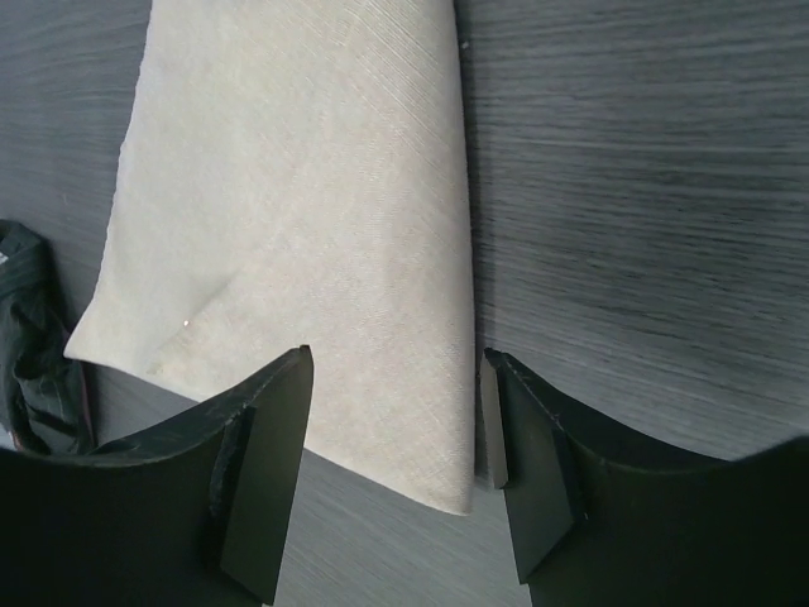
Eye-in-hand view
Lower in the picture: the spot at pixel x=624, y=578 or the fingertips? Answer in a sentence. In the picture, the spot at pixel x=624, y=578 appears lower than the fingertips.
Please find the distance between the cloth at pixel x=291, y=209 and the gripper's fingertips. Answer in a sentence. The cloth at pixel x=291, y=209 is located 5.2 inches from the end effector's fingertips.
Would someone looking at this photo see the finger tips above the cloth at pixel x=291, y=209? No.
